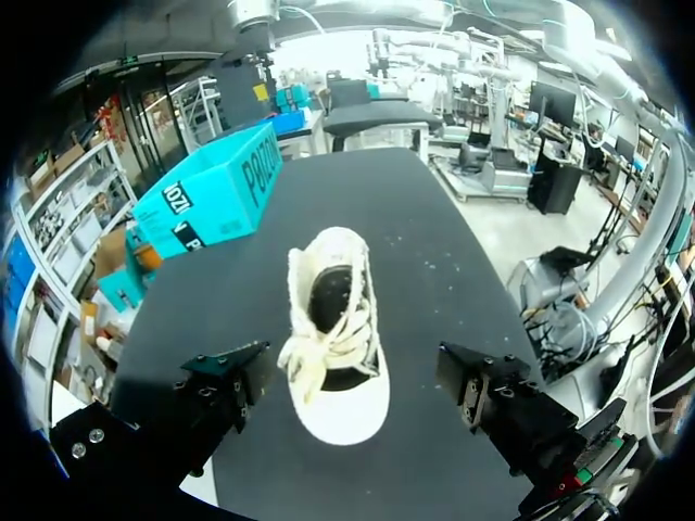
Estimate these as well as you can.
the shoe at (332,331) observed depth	178 mm
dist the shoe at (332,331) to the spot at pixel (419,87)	4446 mm
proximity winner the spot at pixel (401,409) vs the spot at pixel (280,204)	the spot at pixel (401,409)
